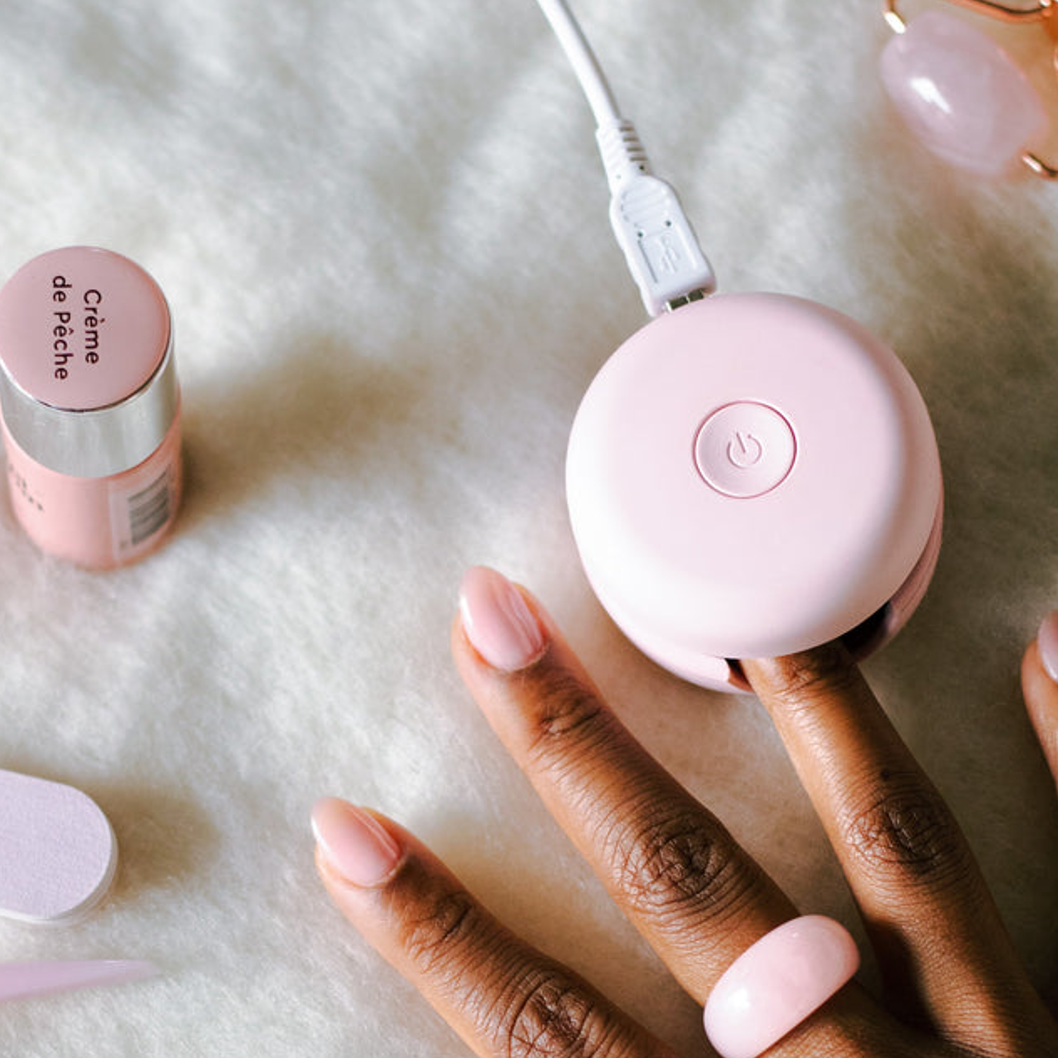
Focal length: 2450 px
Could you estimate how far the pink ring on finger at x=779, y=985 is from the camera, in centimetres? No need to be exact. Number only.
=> 32
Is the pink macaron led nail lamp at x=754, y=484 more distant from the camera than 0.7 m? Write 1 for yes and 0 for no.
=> 0
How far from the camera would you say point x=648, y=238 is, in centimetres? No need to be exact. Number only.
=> 35
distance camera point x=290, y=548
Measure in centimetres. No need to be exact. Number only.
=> 36
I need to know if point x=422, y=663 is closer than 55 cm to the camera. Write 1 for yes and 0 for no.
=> 1
